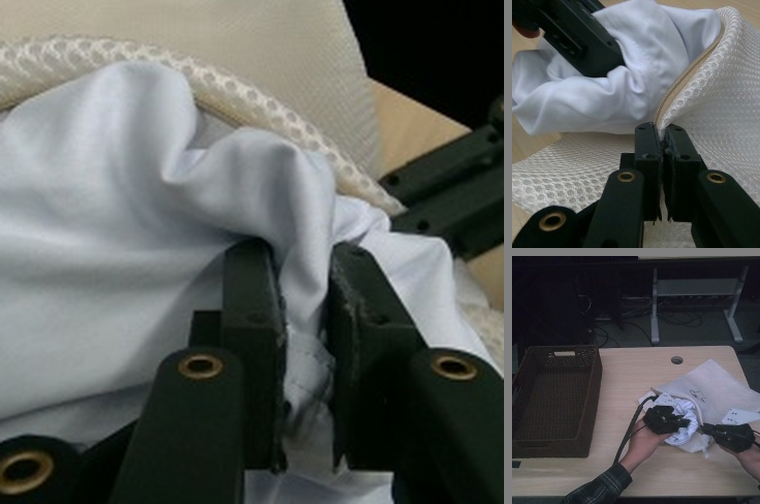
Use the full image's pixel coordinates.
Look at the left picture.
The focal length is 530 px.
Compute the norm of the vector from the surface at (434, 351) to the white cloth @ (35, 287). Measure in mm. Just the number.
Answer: 69
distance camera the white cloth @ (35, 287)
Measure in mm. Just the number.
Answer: 97
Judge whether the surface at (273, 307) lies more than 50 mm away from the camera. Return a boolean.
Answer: true
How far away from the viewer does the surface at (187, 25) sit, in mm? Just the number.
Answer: 296
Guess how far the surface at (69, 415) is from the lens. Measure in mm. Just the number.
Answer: 101
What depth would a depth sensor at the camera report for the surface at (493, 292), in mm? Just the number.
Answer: 260
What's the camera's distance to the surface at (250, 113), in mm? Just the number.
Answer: 109
